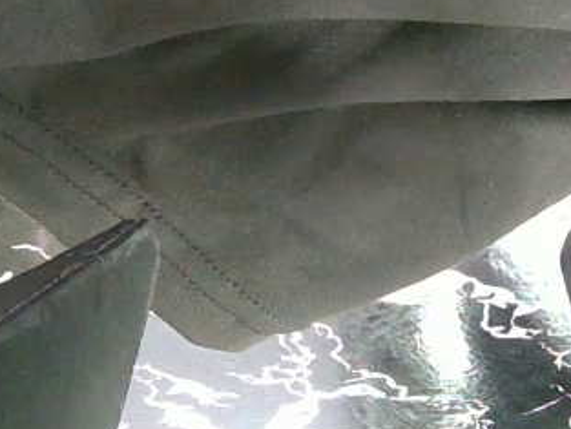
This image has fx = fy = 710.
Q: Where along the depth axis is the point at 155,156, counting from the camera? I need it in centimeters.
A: about 15 cm
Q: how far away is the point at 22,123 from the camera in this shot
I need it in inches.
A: about 6 in
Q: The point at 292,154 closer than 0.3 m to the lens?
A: yep
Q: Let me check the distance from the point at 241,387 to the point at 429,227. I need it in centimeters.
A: about 12 cm
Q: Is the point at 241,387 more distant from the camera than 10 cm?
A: yep
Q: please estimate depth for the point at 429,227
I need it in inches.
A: about 6 in
